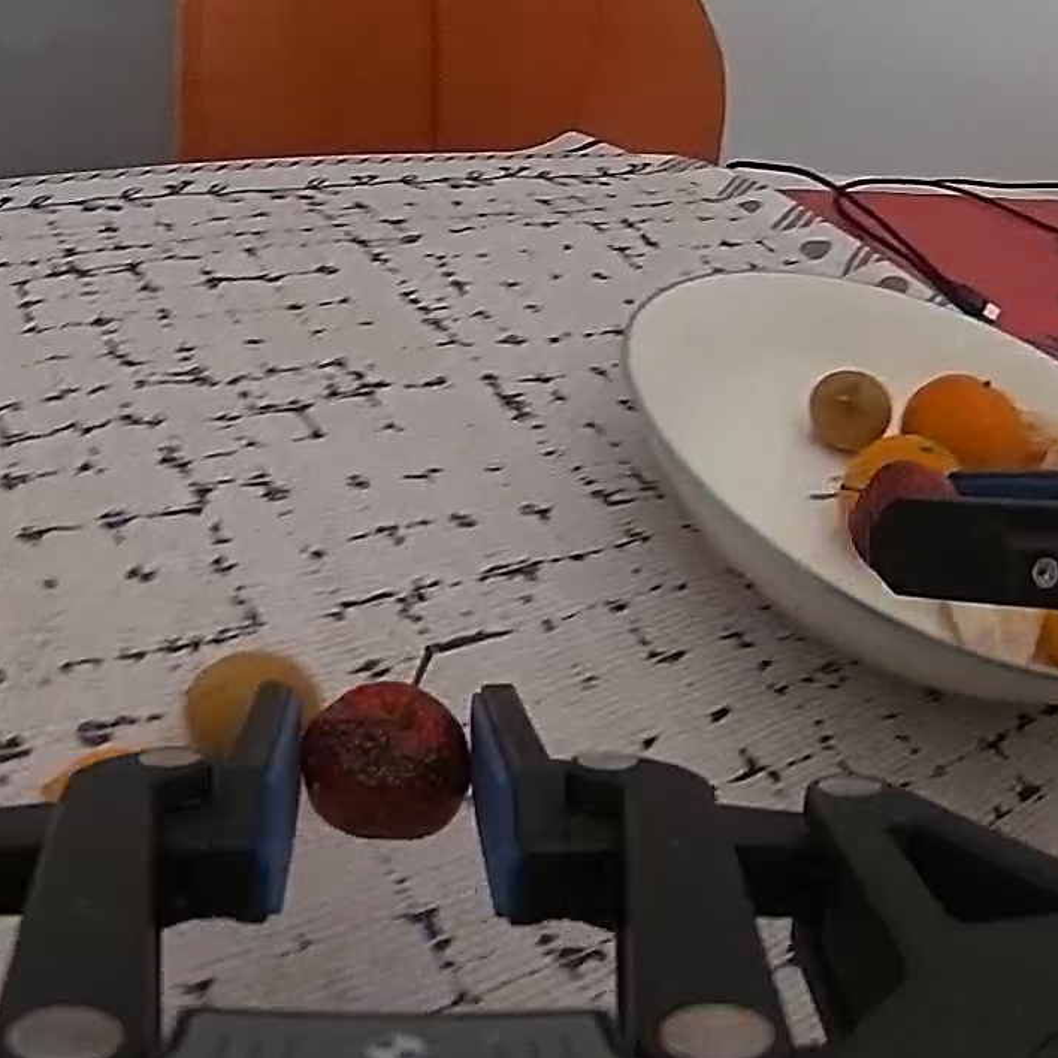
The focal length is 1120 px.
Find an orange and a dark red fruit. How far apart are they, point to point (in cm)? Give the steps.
Orange: at (955, 411), depth ~ 31.5 cm
Dark red fruit: at (383, 755), depth ~ 13.3 cm
Offset in the image plane ~ 18.3 cm
Depth offset = 31.5 - 13.3 = 18.2 cm
Total distance = sqrt(offset in the image plane**2 + depth offset**2) = sqrt(18.3**2 + 18.2**2) = 25.8 cm
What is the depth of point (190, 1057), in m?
0.057
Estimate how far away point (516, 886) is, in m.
0.097
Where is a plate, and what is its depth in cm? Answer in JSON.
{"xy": [722, 357], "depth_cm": 34.3}
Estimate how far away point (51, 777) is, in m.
0.207
